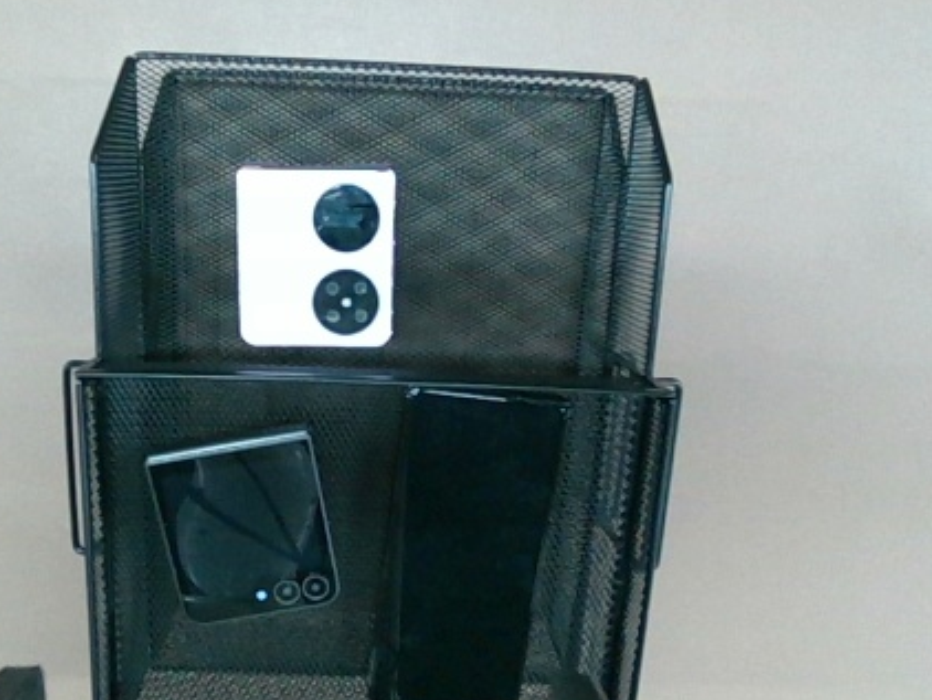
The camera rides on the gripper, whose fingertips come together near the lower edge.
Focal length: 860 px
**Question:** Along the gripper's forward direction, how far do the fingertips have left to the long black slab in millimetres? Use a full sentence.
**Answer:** Depth-wise, along the approach, the long black slab lies in front of the fingers by 228 mm.

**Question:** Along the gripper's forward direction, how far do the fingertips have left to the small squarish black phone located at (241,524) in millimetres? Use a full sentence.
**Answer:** Depth-wise, along the approach, the small squarish black phone located at (241,524) lies in front of the fingers by 212 mm.

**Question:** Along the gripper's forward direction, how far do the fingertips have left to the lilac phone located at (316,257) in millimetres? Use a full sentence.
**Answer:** Depth-wise, along the approach, the lilac phone located at (316,257) lies in front of the fingers by 254 mm.

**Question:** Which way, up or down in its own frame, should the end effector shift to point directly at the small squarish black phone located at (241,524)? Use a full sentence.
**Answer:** In the gripper frame, pointing straight at the small squarish black phone located at (241,524) requires the gripper to move down.

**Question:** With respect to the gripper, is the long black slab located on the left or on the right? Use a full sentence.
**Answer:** Aligning the TCP with the long black slab requires a shift to the right.

